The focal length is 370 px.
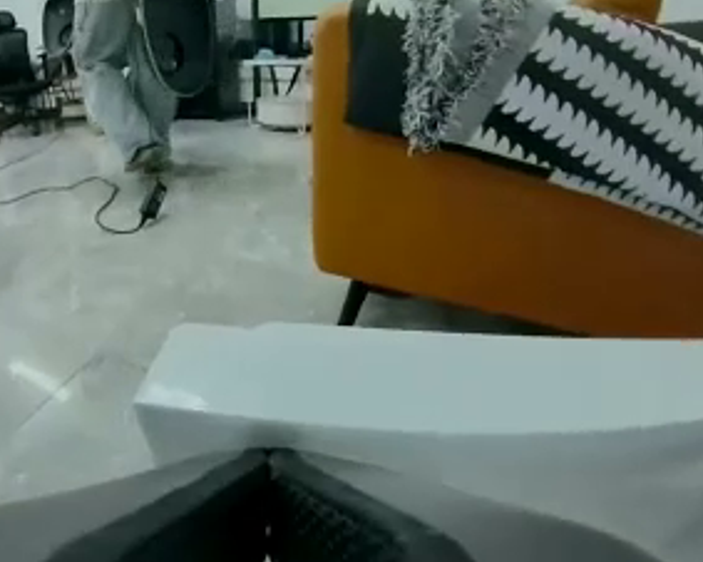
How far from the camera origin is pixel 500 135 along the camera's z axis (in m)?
0.393

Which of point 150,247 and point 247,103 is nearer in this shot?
point 150,247

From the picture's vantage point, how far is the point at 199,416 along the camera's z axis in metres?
0.105

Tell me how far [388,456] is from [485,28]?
42.7cm

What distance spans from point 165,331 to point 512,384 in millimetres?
686

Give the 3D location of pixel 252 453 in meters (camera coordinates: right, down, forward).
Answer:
(-0.028, 0.052, 0.103)

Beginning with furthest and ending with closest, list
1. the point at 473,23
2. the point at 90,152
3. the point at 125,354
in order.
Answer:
the point at 90,152 → the point at 125,354 → the point at 473,23

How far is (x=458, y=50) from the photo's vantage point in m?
0.365

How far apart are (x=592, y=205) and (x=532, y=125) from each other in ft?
0.418

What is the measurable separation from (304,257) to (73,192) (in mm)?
1069

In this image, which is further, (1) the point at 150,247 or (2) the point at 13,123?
(2) the point at 13,123

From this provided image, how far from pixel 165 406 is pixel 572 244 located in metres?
0.502

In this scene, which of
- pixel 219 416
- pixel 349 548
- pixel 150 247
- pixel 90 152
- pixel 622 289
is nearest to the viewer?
pixel 349 548

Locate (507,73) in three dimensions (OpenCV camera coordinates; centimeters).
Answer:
(17.4, -21.8, 36.8)

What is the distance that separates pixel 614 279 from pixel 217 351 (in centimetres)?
53.1

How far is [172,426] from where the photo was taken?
106 millimetres

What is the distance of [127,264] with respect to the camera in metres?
0.843

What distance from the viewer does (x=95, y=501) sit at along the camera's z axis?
0.211ft

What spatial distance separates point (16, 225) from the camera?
3.197 feet

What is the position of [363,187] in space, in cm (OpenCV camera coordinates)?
(1.9, -12.6, 50.5)

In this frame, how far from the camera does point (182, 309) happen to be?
0.725 metres

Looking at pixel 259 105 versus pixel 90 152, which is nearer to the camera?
pixel 90 152

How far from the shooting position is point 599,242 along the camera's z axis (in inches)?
17.64
